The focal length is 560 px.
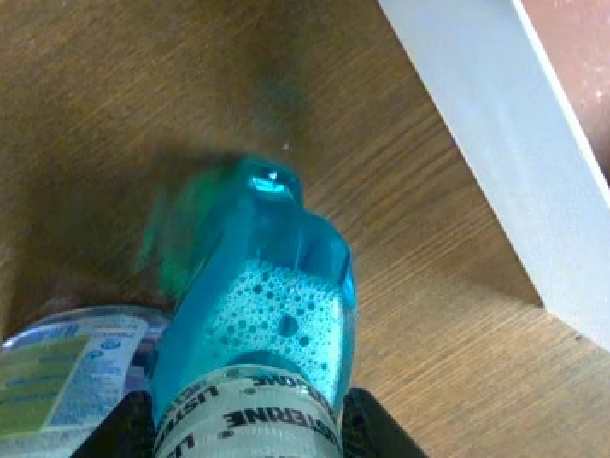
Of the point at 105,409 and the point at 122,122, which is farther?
the point at 122,122

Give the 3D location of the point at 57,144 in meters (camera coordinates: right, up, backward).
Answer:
(-0.101, 0.034, -0.216)

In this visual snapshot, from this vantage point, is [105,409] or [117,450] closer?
[117,450]

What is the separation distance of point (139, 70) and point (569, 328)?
22.2cm

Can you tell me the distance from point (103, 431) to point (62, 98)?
173 millimetres

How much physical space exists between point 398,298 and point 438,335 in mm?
27

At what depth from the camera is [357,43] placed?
0.22 metres

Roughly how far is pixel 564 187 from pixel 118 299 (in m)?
0.17

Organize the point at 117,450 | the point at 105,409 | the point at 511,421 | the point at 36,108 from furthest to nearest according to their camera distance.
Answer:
the point at 511,421
the point at 36,108
the point at 105,409
the point at 117,450

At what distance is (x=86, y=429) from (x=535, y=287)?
0.20m

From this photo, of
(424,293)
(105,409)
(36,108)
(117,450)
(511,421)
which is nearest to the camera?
(117,450)

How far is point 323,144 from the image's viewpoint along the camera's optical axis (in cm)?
23.1

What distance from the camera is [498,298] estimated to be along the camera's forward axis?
0.845ft

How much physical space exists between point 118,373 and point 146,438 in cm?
10.4

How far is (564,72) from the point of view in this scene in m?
0.24

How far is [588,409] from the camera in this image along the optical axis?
27.8 cm

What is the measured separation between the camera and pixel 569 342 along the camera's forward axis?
268 millimetres

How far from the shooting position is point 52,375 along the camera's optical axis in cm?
17.7

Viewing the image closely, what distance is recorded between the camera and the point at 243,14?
0.21 metres

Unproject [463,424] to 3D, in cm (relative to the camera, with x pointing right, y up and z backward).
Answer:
(7.5, -9.3, -27.1)

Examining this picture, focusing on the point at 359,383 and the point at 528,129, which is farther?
the point at 359,383

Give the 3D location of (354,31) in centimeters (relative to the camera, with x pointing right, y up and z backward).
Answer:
(1.9, 7.8, -22.2)

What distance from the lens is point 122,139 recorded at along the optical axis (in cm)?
21.9
